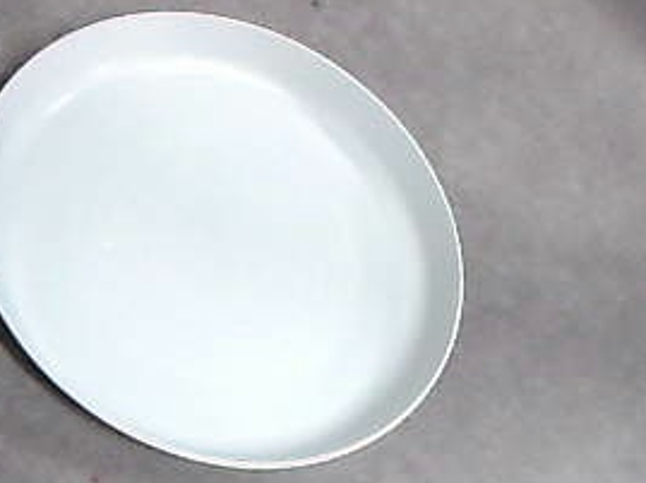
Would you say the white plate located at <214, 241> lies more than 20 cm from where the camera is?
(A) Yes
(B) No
A
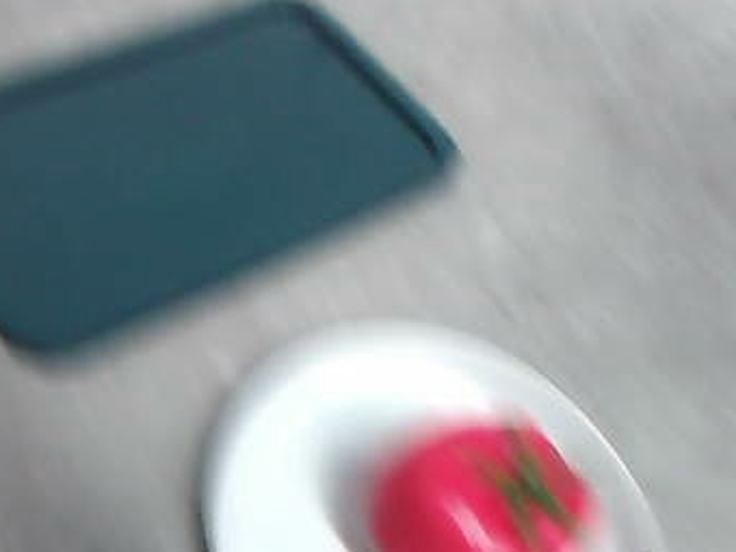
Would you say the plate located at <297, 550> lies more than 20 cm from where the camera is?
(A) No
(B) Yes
B
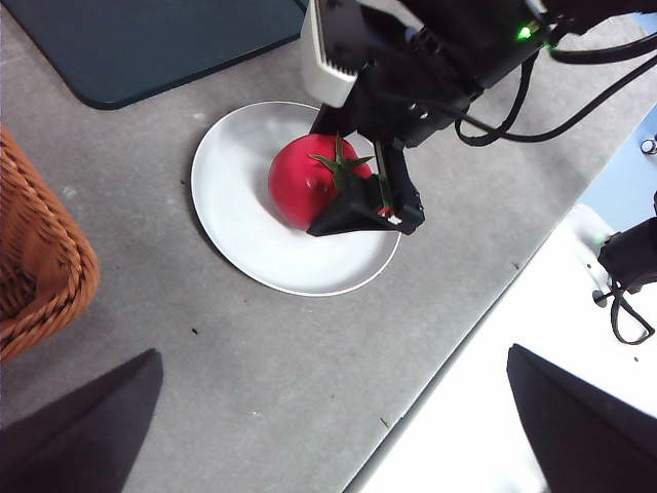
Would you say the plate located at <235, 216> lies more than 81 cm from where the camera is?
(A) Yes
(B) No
B
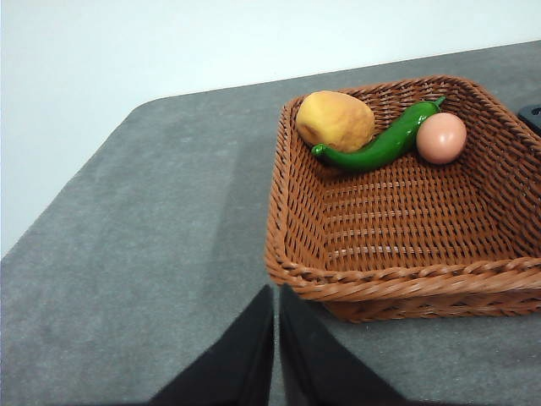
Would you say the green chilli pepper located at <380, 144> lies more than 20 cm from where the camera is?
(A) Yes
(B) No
A
